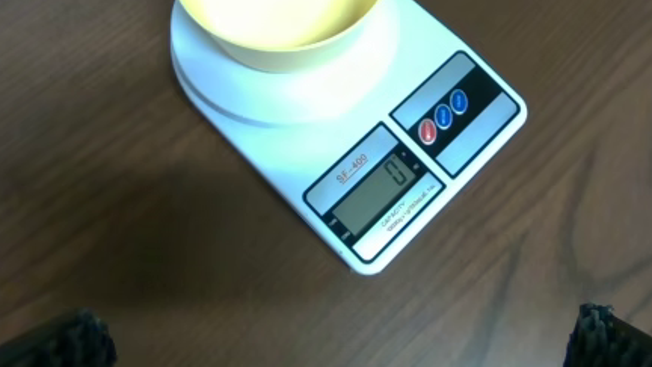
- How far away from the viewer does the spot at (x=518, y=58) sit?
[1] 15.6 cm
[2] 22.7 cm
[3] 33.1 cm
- 3
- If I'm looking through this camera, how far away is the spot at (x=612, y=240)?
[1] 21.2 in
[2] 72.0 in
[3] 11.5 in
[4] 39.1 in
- 3
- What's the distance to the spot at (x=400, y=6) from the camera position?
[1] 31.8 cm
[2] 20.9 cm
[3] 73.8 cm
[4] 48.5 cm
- 1
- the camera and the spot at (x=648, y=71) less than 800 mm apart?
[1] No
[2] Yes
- 2
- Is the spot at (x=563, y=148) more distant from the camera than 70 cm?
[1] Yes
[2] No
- 2
